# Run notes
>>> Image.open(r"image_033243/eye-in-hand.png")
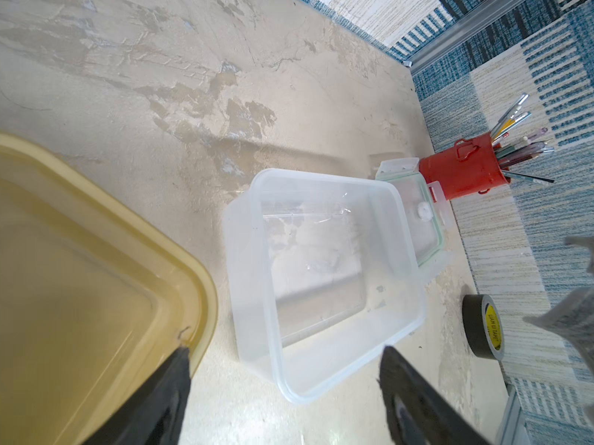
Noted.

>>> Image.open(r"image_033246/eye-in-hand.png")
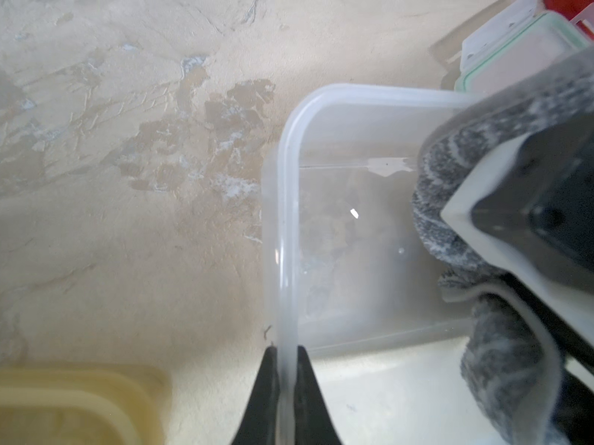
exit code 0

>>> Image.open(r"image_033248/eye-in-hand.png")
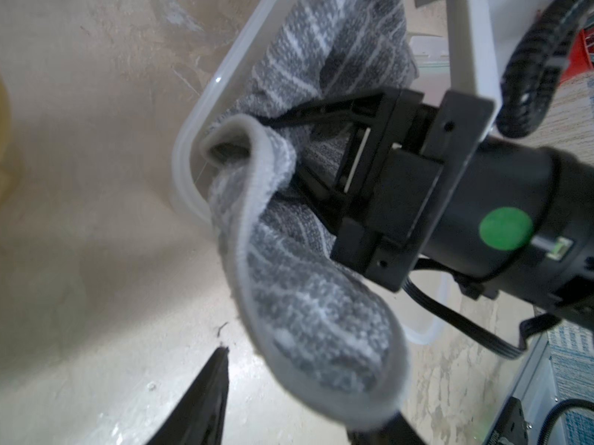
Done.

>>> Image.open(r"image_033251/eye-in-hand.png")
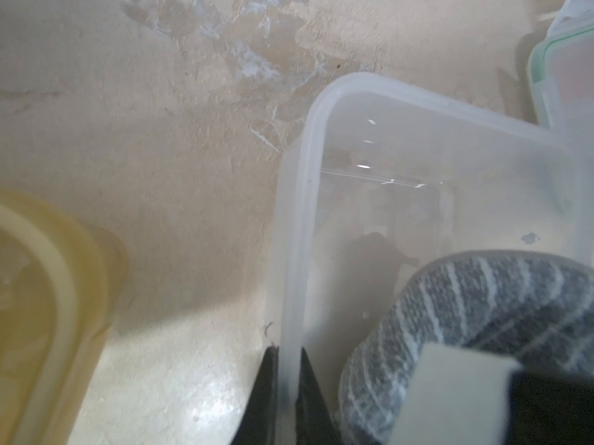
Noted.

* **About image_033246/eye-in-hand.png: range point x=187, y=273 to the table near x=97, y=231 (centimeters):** 6.0
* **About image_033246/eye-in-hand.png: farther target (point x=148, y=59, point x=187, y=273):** point x=148, y=59
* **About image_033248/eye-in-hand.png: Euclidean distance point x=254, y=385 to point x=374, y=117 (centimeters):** 16.2
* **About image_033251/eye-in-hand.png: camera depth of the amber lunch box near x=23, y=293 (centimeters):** 10.5
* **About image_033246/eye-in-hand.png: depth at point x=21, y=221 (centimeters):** 14.1
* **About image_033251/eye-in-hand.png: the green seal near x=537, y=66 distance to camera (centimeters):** 19.5
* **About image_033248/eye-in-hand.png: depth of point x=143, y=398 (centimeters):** 12.6
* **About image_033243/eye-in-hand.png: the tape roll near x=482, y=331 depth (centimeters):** 45.1
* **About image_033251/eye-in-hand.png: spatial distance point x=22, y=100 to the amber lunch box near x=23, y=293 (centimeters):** 8.2
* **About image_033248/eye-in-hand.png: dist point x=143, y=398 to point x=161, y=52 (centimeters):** 17.6
